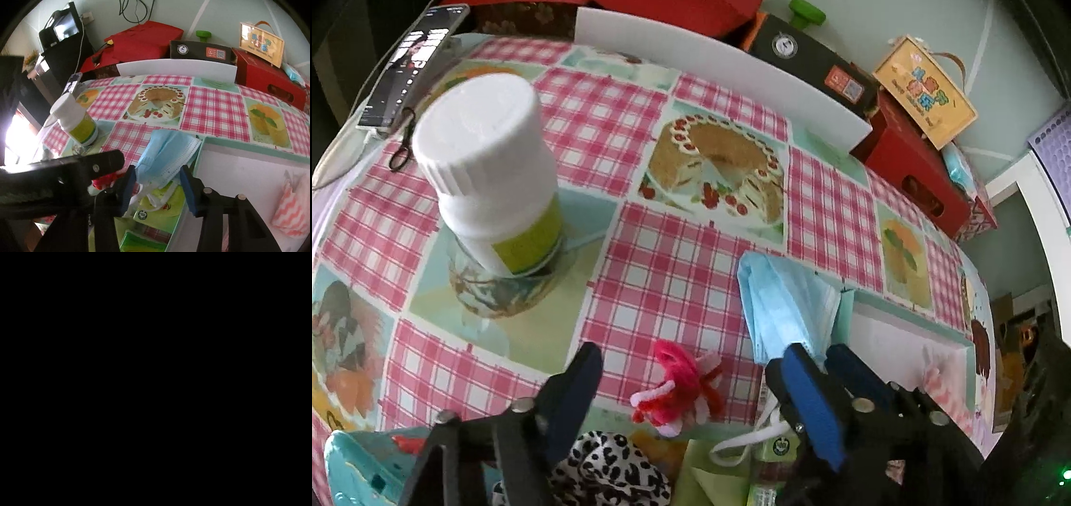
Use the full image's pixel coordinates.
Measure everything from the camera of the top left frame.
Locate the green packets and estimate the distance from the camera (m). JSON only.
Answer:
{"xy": [161, 209], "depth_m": 0.106}

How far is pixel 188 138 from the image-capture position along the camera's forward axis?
149mm

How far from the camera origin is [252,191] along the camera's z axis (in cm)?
10.7

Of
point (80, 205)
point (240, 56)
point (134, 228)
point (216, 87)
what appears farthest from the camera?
point (240, 56)

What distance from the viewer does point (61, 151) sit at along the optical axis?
0.215 meters

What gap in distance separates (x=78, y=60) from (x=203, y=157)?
72.1 centimetres

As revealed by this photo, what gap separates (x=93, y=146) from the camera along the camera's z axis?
207mm

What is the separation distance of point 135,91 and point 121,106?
5.4 centimetres

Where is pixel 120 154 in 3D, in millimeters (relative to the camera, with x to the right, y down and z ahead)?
(-35, 17, 110)

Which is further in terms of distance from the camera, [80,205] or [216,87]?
[216,87]

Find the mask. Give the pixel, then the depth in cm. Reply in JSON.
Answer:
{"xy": [166, 155], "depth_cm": 13.2}

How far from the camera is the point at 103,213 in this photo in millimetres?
56

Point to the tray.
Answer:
(201,155)

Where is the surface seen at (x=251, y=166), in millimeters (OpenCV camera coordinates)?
(135, 43, 126)

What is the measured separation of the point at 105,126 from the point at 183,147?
16.7 cm

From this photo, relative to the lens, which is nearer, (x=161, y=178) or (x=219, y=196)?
(x=219, y=196)

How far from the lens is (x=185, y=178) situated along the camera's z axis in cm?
9.8

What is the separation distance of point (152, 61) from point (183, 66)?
0.100 metres

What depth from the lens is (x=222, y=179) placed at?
0.425ft

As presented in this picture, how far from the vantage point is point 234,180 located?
0.124 meters
